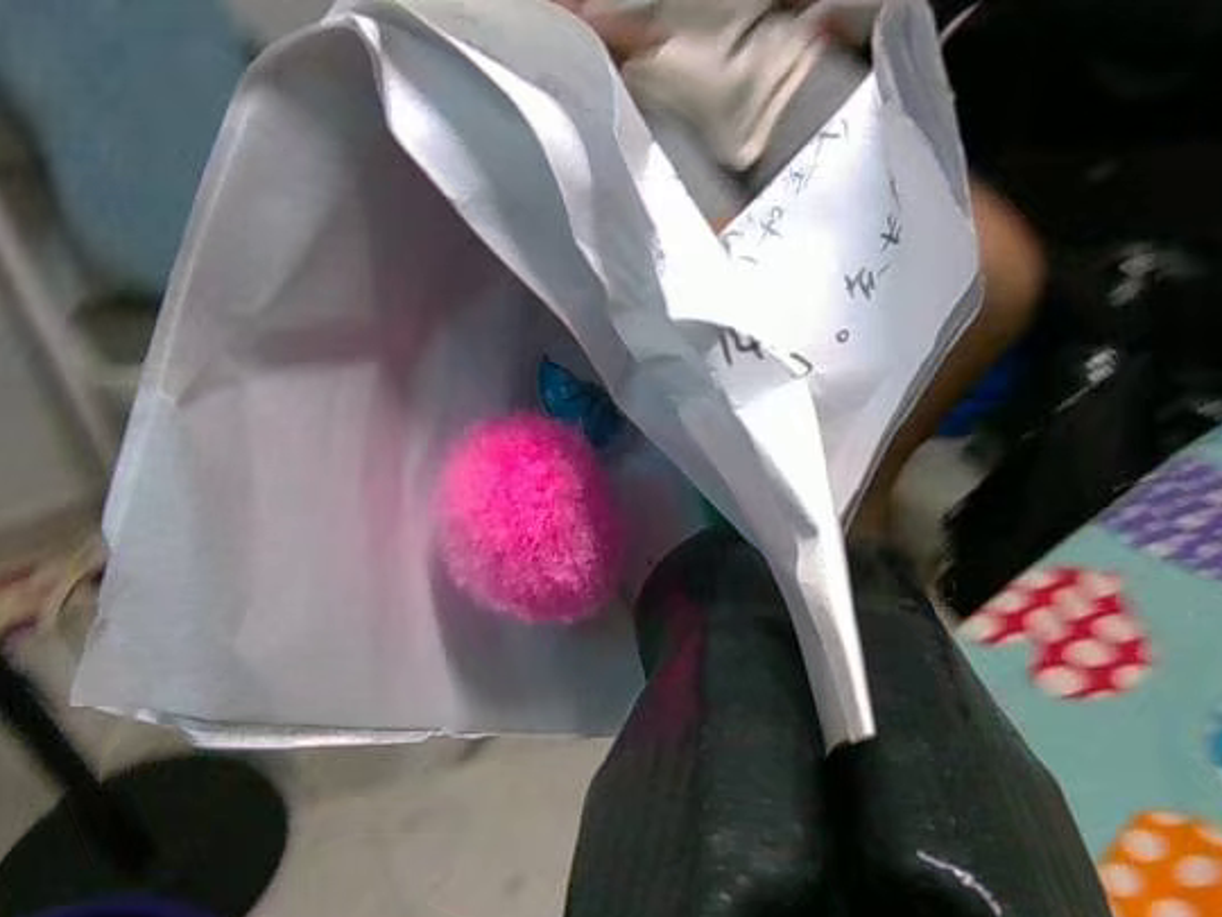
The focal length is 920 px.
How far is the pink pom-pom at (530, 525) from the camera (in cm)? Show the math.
Physical size: about 2.4 cm
Edge pixels: (530, 413), (530, 623)
Apparent size = 623 - 413 = 210 px
Distance from the camera = focal length * physical size / apparent size = 920 * 2.4 / 210 = 10.5 cm
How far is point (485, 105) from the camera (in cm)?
7.3
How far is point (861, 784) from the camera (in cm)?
5.8
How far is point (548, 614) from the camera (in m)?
0.106
